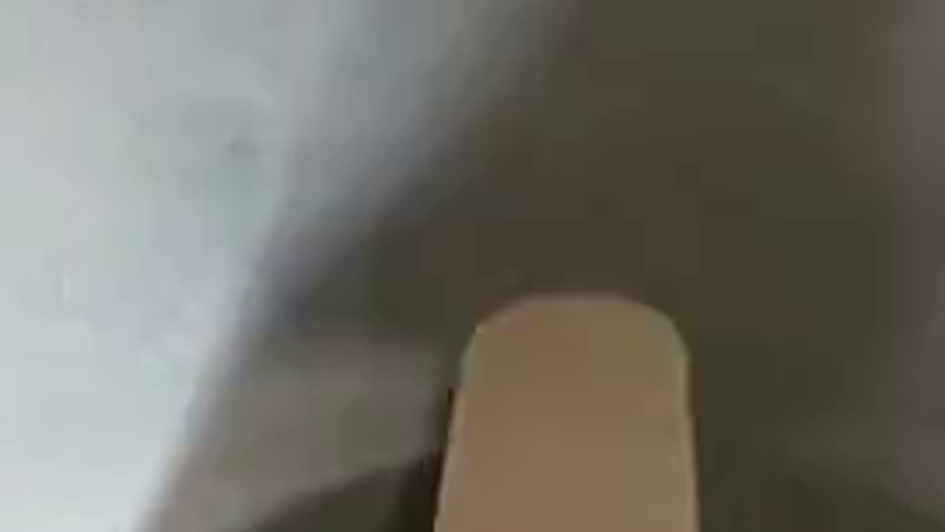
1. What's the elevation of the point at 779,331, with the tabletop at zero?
0 cm.
